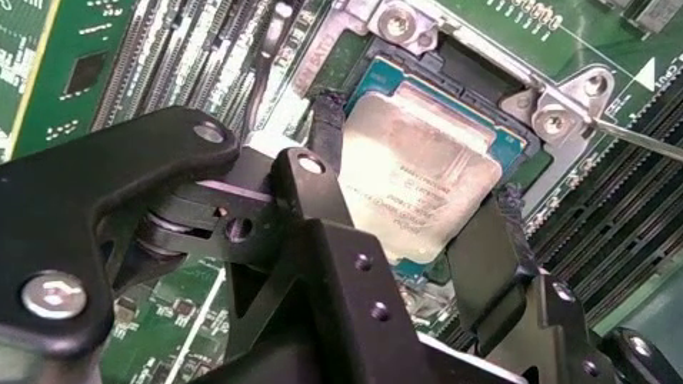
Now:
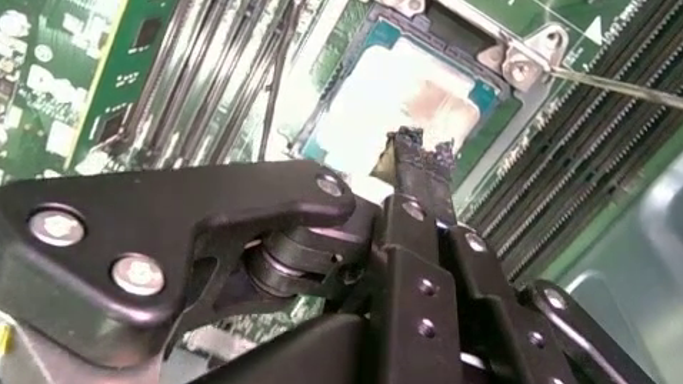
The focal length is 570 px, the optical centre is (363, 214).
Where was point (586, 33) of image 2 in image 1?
[637, 77]
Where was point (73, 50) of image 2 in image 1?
[2, 88]
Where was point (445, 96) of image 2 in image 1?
[459, 150]
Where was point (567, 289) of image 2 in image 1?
hidden
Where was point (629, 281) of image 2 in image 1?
hidden
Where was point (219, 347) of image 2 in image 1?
out of view
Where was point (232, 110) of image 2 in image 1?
hidden
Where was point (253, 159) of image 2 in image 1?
hidden
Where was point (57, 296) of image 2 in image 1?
moved
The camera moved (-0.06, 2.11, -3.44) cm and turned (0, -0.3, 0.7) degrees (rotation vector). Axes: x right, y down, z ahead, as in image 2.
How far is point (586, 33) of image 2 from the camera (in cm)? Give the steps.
Match in image 1: (637, 77)
Lens distortion: small
With the camera's turn undone = (637, 77) rotated by (0, 0.3, -0.7) degrees = (639, 73)
Parallax in x = 639 - 586 = 53 px
Pixels from centre = 639 - 363 = 276 px
Depth = (focal length * move right - pixels from centre * move ahead) / parallax = (570 * (-0.06) - 276 * (-3.44)) / 53 = (-34.2 - (-949.44)) / 53 = 915.24 / 53 = 17.3 cm
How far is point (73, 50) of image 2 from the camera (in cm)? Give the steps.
Match in image 1: (2, 88)
Lens distortion: small
With the camera's turn undone = (2, 88) rotated by (0, 0.3, -0.7) degrees = (5, 93)
Parallax in x = 5 - 73 = -68 px
Pixels from centre = 5 - 363 = -358 px
Depth = (focal length * move right - pixels from centre * move ahead) / parallax = (570 * (-0.06) - (-358) * (-3.44)) / (-68) = (-34.2 - 1231.52) / (-68) = -1265.72 / (-68) = 18.6 cm
